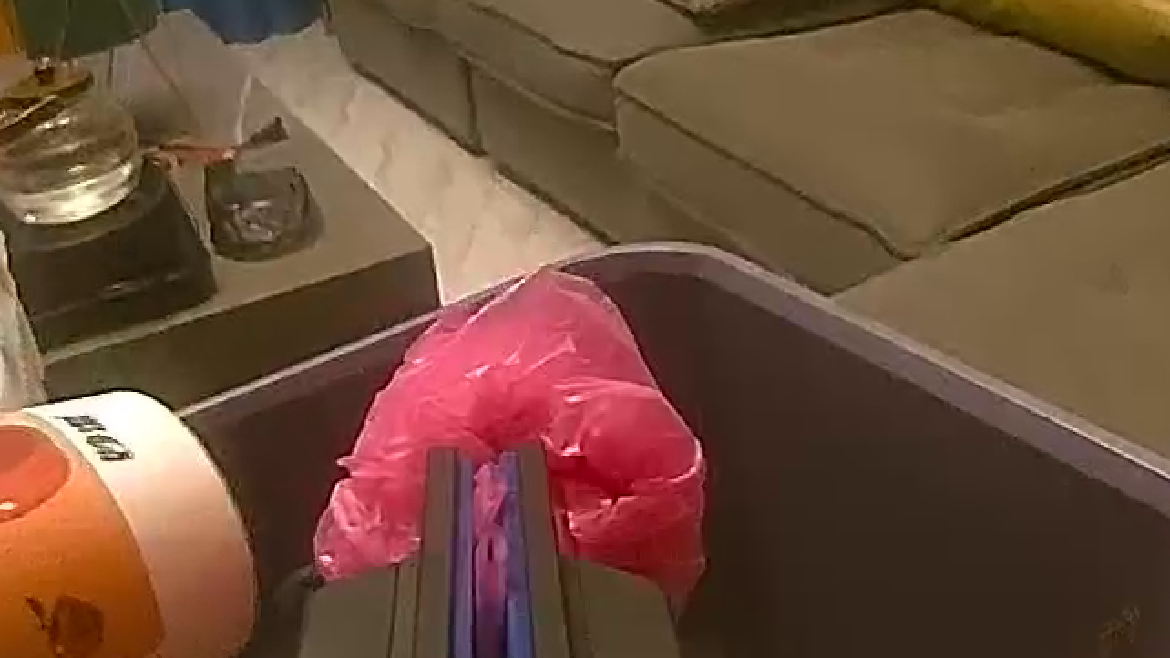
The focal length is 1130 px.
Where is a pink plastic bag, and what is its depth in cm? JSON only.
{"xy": [543, 367], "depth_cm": 15.7}
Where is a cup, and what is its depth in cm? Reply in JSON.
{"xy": [68, 547], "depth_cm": 14.7}
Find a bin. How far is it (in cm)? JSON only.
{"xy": [979, 587], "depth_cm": 23.1}
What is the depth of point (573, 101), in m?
1.649
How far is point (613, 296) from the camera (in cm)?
32.7
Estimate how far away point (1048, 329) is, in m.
0.790
